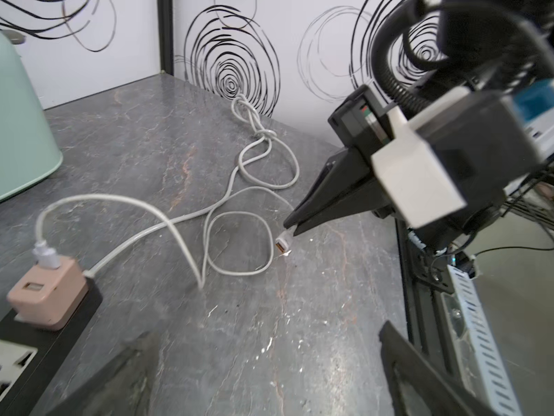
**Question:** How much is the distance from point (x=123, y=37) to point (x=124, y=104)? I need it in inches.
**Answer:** 7.3 inches

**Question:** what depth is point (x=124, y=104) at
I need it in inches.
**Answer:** 20.1 inches

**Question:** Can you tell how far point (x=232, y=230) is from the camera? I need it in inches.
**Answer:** 13.9 inches

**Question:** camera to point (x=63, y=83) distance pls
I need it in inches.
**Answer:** 18.5 inches

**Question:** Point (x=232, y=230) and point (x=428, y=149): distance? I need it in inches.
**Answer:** 11.7 inches

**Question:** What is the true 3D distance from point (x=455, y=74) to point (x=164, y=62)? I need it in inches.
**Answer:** 30.9 inches

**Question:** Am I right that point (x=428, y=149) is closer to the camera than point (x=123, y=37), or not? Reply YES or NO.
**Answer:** YES

